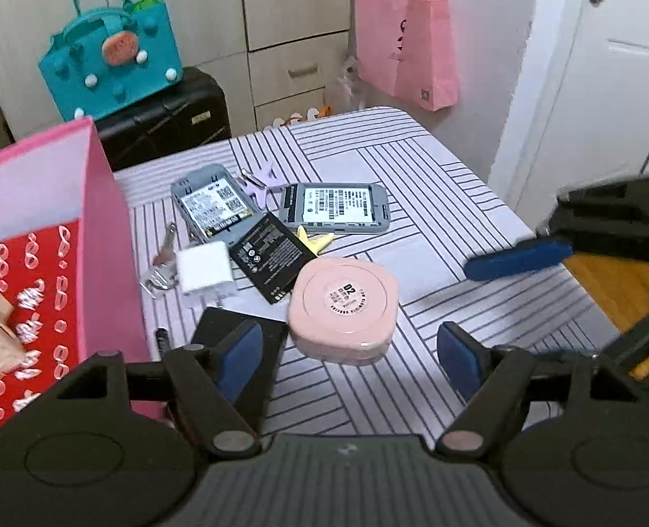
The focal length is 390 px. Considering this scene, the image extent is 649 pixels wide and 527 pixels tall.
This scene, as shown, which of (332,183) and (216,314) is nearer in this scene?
(216,314)

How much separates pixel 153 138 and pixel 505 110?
76.1 cm

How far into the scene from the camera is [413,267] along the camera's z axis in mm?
312

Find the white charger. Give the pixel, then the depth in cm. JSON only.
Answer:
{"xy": [204, 273], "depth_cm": 28.1}

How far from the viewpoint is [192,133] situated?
83.2 cm

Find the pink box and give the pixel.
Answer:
[105,207]

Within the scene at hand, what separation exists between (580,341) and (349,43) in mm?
1159

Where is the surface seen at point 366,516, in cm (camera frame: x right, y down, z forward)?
(0.5, 3.3, 4.2)

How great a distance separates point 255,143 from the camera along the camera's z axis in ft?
1.391

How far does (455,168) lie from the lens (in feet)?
1.303

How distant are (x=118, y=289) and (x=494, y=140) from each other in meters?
0.795

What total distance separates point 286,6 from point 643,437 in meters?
1.169

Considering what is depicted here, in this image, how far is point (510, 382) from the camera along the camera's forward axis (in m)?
0.082

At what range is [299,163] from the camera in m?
0.402

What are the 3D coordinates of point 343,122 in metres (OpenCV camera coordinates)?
(0.023, -0.172, 0.455)

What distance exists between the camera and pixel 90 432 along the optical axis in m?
0.057

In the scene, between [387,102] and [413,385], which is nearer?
[413,385]

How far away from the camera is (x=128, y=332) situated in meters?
0.221

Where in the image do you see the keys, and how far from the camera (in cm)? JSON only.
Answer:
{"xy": [162, 265], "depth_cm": 30.5}

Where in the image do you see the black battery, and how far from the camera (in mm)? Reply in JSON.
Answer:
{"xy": [270, 254], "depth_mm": 300}

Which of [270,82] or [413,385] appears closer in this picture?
[413,385]
